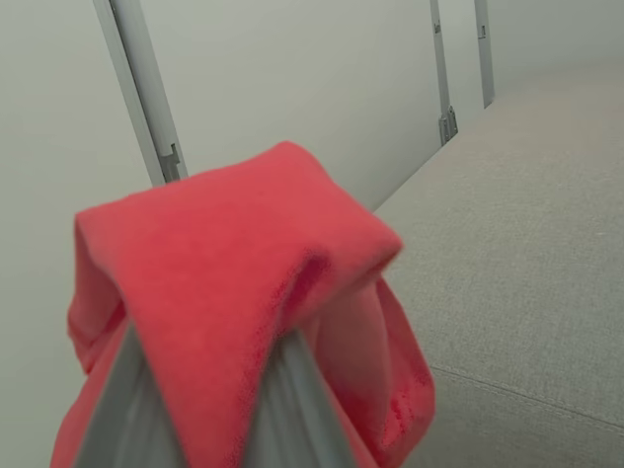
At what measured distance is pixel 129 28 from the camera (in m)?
0.648

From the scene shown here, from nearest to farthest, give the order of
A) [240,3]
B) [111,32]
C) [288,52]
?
[111,32] < [240,3] < [288,52]

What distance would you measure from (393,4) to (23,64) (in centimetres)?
103.2

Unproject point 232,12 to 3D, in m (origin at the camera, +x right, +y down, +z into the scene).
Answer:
(-0.136, -0.396, 0.814)

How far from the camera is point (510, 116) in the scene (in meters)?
0.947

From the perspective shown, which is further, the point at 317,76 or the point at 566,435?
the point at 317,76

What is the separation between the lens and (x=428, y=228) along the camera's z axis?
2.159ft

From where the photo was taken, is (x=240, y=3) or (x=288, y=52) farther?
(x=288, y=52)

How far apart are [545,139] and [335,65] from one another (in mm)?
481

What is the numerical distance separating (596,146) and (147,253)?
830 millimetres

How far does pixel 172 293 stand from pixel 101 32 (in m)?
0.669

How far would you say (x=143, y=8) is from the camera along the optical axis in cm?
65.9

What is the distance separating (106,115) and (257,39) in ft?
1.193

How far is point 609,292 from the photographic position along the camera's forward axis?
49.2 centimetres

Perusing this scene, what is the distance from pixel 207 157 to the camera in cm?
81.6

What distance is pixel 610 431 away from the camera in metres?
0.409

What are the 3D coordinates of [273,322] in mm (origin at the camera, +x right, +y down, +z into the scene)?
(-6, 13, 74)

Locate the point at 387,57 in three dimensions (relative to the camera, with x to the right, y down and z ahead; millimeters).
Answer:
(203, -471, 1296)

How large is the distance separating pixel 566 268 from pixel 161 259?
0.526 m

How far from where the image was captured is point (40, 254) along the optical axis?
0.593m

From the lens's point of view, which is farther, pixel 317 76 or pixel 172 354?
pixel 317 76

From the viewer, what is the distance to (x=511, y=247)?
0.579 metres

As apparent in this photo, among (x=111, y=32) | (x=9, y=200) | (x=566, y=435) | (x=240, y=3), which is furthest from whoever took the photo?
(x=240, y=3)
